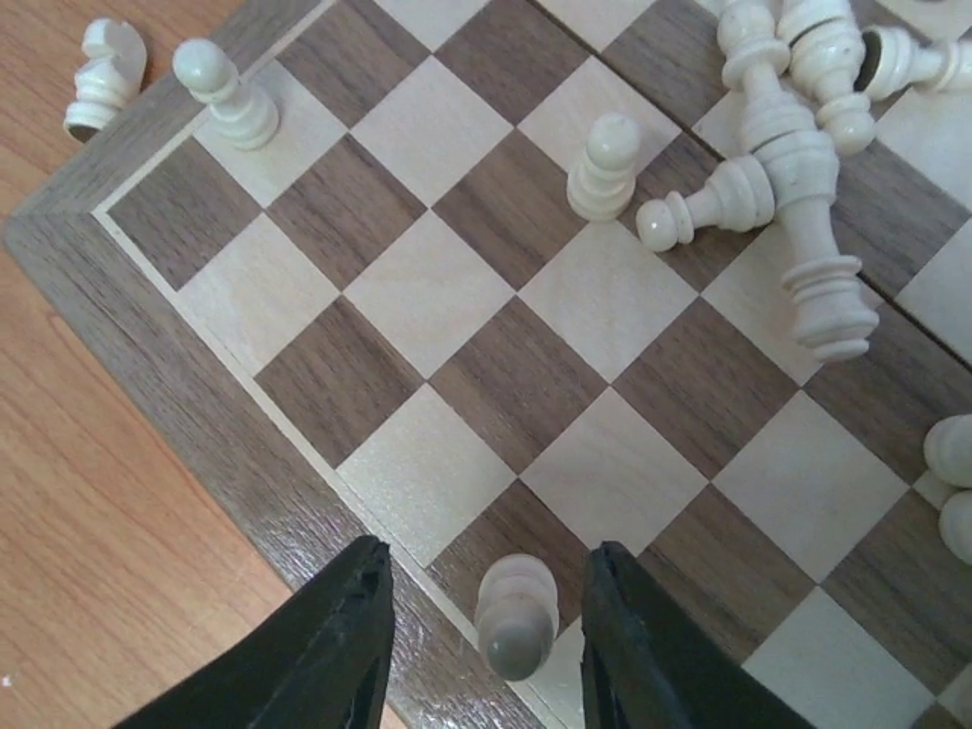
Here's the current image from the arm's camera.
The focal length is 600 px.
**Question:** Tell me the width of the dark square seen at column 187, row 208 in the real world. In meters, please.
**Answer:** 0.030 metres.

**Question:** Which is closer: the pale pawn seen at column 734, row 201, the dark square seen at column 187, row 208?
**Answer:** The pale pawn.

